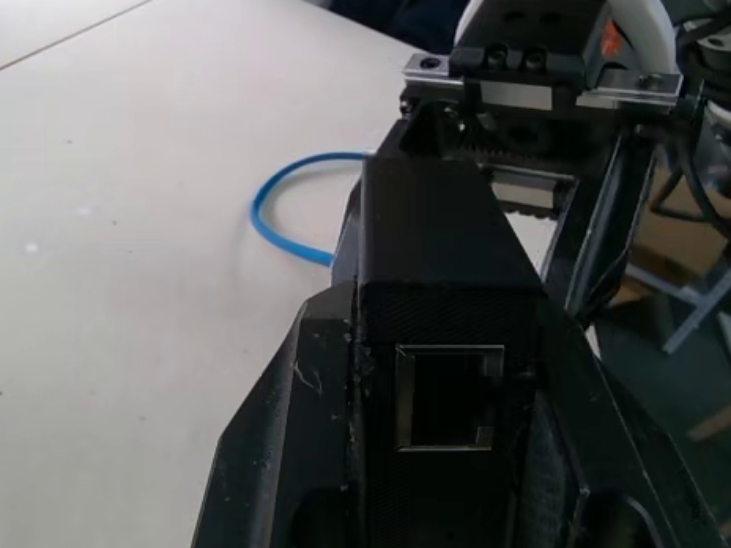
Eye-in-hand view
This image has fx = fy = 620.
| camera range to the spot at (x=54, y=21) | 429 mm. |
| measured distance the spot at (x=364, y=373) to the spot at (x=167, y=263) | 237 mm. |
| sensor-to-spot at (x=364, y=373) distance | 71 mm. |
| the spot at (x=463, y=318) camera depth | 70 mm. |
